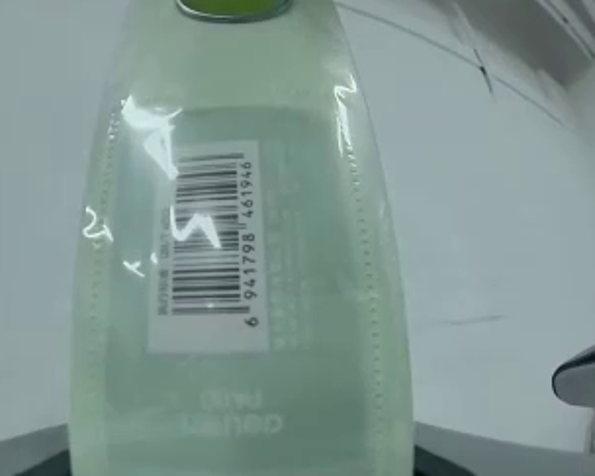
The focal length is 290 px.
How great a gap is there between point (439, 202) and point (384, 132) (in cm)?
25.5

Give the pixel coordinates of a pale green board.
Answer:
(241,157)

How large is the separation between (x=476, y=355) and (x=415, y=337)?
0.848 ft

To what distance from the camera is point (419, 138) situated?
0.89m

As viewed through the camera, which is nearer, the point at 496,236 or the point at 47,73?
the point at 47,73

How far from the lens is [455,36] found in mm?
1237

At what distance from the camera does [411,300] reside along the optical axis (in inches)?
28.78

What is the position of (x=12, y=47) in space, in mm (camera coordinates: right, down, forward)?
(-700, -528, 482)

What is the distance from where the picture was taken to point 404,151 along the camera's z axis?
0.85 metres

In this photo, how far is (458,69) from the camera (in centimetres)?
113.6

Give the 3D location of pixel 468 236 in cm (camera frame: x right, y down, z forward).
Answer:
(52.5, -1.2, 87.5)

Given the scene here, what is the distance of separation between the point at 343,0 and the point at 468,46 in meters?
0.71

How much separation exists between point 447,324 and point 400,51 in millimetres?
926

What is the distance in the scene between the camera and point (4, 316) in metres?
0.37

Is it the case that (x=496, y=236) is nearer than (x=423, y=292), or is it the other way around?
(x=423, y=292)

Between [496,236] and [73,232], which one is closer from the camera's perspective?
[73,232]

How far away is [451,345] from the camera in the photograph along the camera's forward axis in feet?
2.48

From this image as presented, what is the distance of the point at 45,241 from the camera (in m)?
0.44
